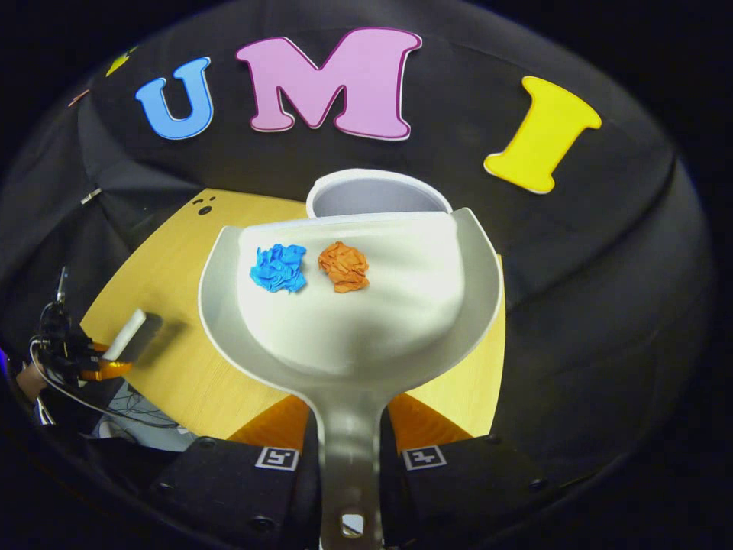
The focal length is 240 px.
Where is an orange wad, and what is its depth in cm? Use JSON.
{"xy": [344, 266], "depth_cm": 16.0}
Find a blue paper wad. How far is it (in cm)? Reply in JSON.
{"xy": [278, 267], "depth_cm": 16.4}
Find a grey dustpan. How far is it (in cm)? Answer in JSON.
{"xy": [384, 305], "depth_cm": 15.4}
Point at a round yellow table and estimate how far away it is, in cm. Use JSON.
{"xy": [178, 359], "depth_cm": 29.1}
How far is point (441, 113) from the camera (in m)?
0.206
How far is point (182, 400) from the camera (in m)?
0.252
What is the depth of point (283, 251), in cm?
17.0
